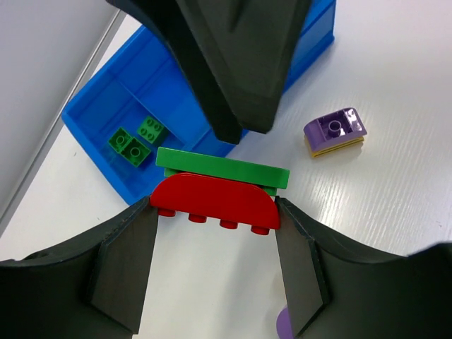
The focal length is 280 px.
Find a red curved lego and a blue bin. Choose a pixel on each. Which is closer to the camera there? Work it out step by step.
Red curved lego: pixel (233, 201), depth: about 13.0 cm
Blue bin: pixel (142, 84), depth: about 43.2 cm
Comparison: 13.0 < 43.2
Closer: red curved lego
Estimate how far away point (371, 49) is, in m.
0.362
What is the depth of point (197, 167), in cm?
13.0
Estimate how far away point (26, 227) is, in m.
0.443
